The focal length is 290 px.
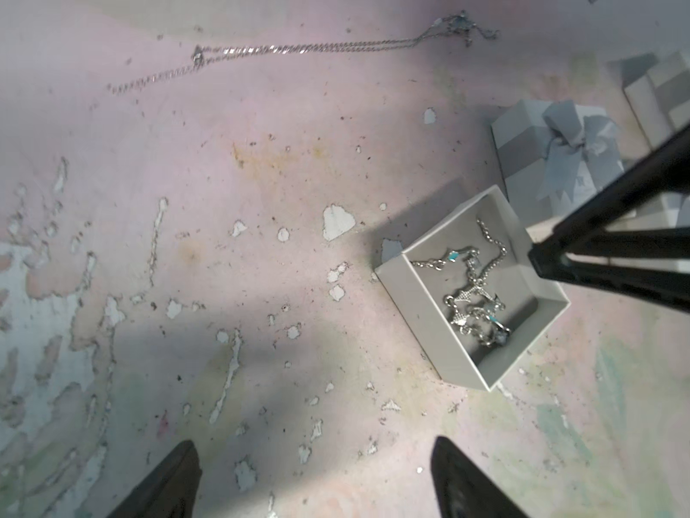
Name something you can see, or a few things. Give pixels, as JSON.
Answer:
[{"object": "thin chain", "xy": [313, 46]}]

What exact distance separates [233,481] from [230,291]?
3.06 inches

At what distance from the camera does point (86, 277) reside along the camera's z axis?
114 millimetres

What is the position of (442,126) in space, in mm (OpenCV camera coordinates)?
(62, -80, 205)

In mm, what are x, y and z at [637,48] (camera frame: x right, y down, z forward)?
(256, -173, 302)

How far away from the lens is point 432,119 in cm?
20.3

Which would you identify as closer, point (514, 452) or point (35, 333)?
point (35, 333)

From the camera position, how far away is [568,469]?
0.177 m

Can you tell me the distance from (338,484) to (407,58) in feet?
0.791

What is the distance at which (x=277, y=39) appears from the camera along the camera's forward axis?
17.6cm

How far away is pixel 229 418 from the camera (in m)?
0.121

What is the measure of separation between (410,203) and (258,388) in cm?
12.9

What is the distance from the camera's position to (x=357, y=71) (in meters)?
0.191

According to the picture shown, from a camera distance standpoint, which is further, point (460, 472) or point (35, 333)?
point (35, 333)

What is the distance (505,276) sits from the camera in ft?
0.634

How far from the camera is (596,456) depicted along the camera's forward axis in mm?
186

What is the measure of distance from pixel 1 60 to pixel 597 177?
1.067ft

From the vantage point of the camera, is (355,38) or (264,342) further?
(355,38)
